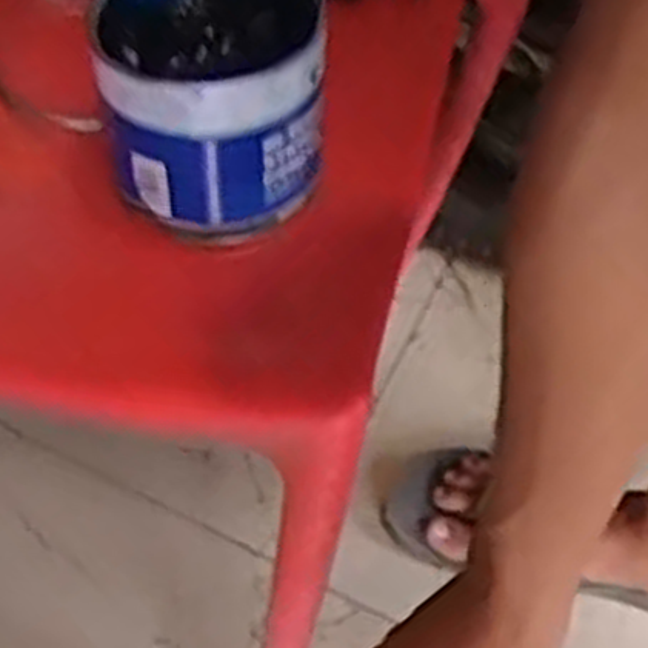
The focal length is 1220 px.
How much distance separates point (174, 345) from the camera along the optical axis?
1.756 ft

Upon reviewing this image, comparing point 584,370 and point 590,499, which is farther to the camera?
point 590,499

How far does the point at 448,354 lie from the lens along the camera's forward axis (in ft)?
3.435

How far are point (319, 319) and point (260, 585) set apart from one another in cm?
43.1

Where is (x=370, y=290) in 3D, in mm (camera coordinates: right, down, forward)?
(19, -15, 541)

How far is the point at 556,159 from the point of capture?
15.93 inches

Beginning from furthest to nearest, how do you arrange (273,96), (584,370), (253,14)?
1. (253,14)
2. (273,96)
3. (584,370)

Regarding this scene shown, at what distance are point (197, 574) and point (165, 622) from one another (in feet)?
0.142

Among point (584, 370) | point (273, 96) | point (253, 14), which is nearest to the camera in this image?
point (584, 370)

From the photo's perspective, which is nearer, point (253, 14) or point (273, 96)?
point (273, 96)

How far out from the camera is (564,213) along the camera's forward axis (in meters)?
0.409

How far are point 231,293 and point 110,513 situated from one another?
43.5cm

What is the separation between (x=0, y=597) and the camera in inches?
35.86

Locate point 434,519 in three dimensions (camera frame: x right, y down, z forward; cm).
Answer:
(8.3, 15.1, 96.0)

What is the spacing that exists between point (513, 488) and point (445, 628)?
0.327 feet

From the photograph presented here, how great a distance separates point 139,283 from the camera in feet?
1.827

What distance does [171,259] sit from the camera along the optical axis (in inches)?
22.41

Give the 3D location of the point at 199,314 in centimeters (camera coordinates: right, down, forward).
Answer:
(-5.7, -0.4, 55.0)

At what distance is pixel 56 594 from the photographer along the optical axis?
91.5cm

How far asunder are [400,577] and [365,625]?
0.047 metres

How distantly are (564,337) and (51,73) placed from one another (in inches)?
12.32

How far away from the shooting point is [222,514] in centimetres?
94.9
